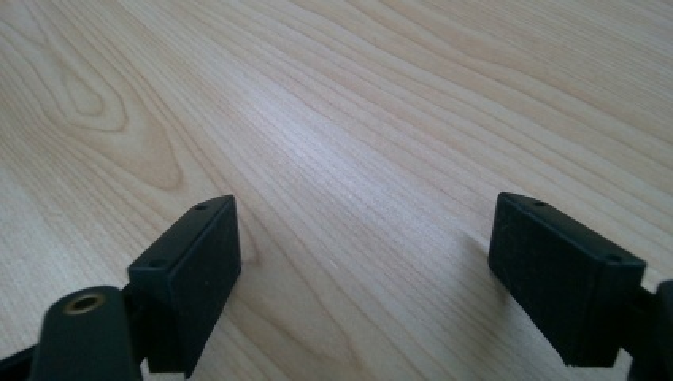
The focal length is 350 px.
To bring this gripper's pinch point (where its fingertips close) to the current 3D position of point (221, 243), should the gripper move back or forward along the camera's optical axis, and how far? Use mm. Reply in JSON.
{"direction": "back", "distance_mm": 33}

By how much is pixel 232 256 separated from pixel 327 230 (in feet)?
0.116

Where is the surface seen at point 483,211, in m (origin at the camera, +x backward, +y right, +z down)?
(-0.117, 0.050, 0.007)

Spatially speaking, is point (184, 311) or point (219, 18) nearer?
point (184, 311)

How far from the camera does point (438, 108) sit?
138mm

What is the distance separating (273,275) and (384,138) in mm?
64

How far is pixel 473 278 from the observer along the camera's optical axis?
106 millimetres

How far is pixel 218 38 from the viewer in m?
0.156

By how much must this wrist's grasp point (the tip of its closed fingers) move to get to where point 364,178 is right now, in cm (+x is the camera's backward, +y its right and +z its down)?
(-0.9, 0.1, -1.1)

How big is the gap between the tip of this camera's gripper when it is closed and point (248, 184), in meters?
0.041

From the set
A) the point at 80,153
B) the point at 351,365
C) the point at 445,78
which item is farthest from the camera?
the point at 445,78

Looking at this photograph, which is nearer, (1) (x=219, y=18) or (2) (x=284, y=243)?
(2) (x=284, y=243)

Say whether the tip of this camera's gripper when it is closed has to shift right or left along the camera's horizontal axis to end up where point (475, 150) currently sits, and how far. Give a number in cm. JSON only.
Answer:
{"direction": "right", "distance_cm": 4.3}

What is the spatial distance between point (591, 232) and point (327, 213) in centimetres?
7.1

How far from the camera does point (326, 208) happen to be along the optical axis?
0.116m

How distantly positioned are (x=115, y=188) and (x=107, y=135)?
2.4 cm

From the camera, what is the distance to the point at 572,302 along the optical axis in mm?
65

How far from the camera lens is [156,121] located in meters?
0.133

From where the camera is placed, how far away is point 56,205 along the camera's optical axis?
115 mm

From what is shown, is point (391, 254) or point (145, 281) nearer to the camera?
point (145, 281)

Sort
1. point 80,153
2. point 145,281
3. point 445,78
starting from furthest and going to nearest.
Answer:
point 445,78 > point 80,153 > point 145,281

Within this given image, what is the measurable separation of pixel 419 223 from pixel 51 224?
0.121m

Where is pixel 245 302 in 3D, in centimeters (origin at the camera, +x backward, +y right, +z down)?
(-10.2, -2.7, 3.3)

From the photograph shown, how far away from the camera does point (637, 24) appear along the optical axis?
0.536 ft

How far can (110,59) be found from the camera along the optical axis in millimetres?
149

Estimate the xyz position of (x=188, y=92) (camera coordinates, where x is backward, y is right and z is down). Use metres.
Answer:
(-0.140, -0.060, -0.040)

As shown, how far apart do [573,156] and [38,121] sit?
0.204 meters
